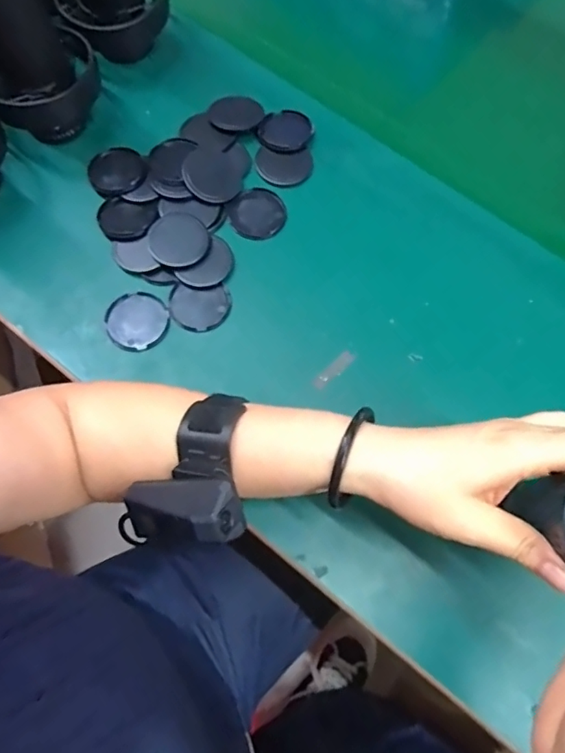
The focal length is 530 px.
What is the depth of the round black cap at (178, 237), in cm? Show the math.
Endpoints: (147, 239), (210, 239)
Actual span: about 5.2 cm
Apparent span = 210 - 147 = 63 px
Distance = focal length * actual span / apparent span = 530 * 5.2 / 63 = 43.7 cm
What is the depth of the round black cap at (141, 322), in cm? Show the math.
Endpoints: (104, 322), (169, 322)
Actual span: about 5.3 cm
Apparent span = 169 - 104 = 65 px
Distance = focal length * actual span / apparent span = 530 * 5.3 / 65 = 43.2 cm
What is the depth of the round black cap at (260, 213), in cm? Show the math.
Endpoints: (226, 213), (287, 213)
Actual span: about 5.3 cm
Apparent span = 287 - 226 = 61 px
Distance = focal length * actual span / apparent span = 530 * 5.3 / 61 = 46.0 cm
